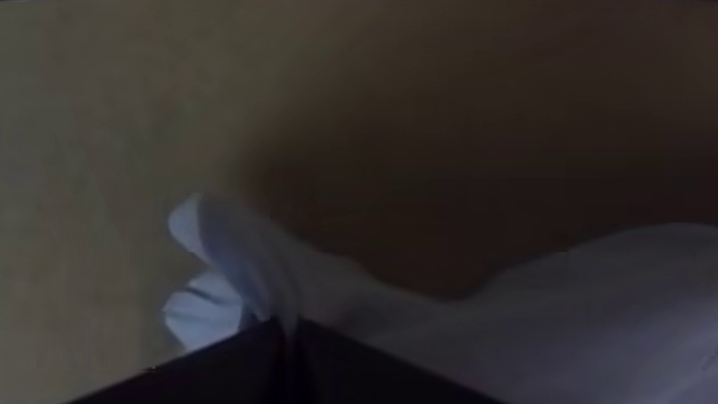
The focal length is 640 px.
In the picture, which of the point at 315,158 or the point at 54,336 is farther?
the point at 315,158

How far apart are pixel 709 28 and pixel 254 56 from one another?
0.909 feet

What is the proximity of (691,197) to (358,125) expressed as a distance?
16.7 cm

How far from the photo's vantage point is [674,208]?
0.914ft

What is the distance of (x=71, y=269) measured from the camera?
21.9cm

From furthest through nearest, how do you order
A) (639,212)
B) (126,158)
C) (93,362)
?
1. (639,212)
2. (126,158)
3. (93,362)

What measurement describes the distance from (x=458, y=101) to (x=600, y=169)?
73mm

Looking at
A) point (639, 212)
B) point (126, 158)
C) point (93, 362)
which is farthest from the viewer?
point (639, 212)

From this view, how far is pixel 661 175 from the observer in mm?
284

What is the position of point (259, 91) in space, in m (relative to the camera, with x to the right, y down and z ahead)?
(-0.041, -0.046, 0.260)

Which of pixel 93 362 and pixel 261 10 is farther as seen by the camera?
pixel 261 10

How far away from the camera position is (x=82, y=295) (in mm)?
216

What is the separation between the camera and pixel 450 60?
0.285 meters

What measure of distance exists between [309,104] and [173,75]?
0.059 metres

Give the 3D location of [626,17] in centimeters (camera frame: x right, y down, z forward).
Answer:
(15.1, -10.0, 32.5)

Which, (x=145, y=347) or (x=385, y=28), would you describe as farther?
(x=385, y=28)

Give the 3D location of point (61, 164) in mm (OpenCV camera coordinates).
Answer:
(-117, -14, 233)

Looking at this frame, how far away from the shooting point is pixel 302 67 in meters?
0.269

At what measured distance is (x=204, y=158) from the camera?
24.5cm

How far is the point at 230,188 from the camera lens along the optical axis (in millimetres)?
242

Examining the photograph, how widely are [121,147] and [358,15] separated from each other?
0.122 meters

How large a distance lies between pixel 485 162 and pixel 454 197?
2.3cm

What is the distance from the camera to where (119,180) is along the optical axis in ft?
0.772
